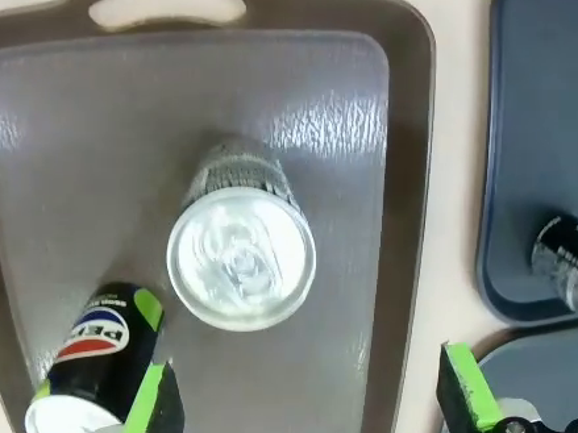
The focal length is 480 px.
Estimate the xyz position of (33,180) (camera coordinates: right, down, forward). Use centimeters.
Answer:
(-15.5, -2.2, 26.1)

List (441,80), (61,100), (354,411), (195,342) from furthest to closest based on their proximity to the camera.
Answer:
(354,411) → (195,342) → (441,80) → (61,100)

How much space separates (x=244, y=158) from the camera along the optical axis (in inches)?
8.68

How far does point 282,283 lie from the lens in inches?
6.63

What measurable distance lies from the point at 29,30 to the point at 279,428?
0.320 m

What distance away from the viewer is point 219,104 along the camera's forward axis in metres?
0.260

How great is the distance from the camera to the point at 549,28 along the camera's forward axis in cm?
26.3

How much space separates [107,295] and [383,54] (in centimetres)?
21.4

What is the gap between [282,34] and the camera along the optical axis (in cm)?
25.2

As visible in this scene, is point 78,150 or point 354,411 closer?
point 78,150

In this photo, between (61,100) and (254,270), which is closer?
(254,270)

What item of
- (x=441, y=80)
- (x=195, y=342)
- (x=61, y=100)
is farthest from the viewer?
(x=195, y=342)

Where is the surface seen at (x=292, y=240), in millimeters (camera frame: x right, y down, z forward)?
(1, 8, 164)

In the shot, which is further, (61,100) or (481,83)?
(481,83)

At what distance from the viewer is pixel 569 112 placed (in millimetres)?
282

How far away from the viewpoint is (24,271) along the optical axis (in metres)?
0.278

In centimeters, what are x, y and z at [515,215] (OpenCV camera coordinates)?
(15.5, -0.1, 30.2)

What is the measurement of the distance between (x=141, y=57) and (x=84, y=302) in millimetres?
159

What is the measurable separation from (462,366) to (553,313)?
27.0 cm

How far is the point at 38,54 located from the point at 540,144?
0.320m

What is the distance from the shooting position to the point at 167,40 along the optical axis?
0.806 feet

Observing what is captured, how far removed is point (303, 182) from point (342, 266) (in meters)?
0.061

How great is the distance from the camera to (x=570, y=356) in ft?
1.154
